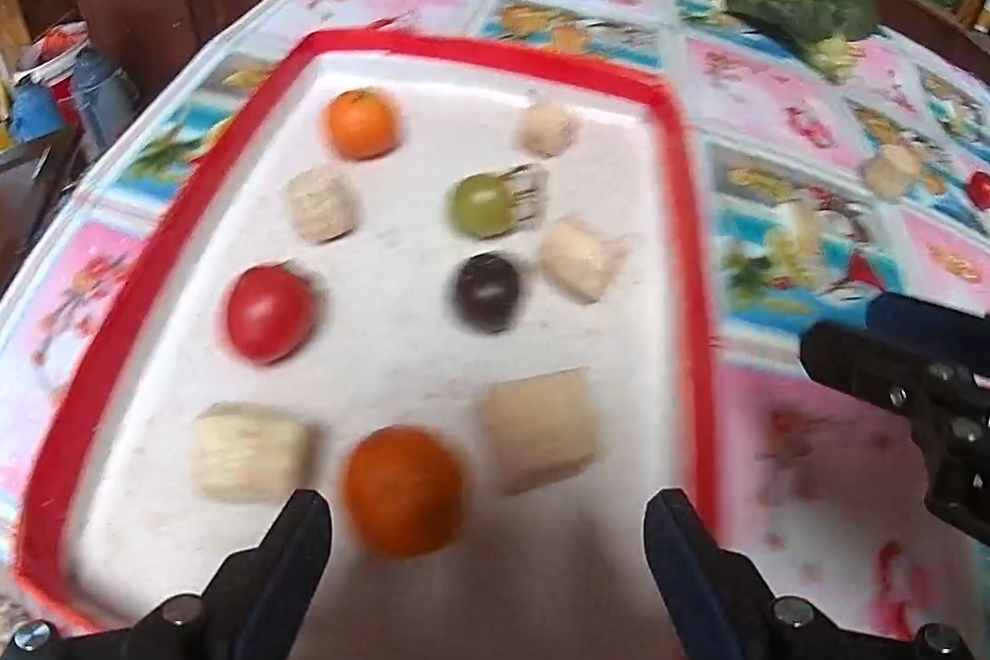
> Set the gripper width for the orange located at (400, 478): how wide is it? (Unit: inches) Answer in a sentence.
The width of the orange located at (400, 478) is 1.2 in.
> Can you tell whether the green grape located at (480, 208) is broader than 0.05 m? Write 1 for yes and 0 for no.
0
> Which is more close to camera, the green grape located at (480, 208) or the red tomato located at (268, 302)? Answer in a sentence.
Out of the green grape located at (480, 208) and the red tomato located at (268, 302), closest to the camera is the red tomato.
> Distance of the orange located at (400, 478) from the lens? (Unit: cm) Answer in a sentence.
The orange located at (400, 478) is at a depth of 13.4 cm.
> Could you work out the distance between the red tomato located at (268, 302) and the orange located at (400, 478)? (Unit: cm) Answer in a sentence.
A string stretched from the red tomato located at (268, 302) to the orange located at (400, 478) would measure 7.3 cm.
